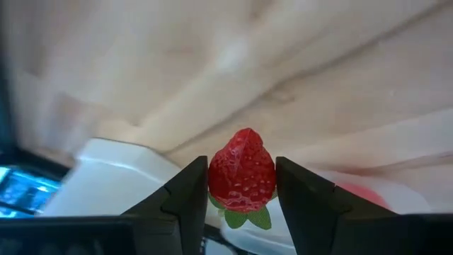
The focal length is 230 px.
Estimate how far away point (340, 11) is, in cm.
8.3
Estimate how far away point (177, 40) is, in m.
0.112
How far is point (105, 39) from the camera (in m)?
0.123
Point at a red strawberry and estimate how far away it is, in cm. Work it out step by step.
Position in the image: (241, 173)
Opposite edges: (220, 150), (270, 199)
Span in pixels = sqrt((270 - 220)^2 + (199 - 150)^2) = 70 px
True span ≈ 3.1 cm
Distance from the camera = focal length * true span / span in pixels = 230 * 3.1 / 70 = 10.2 cm
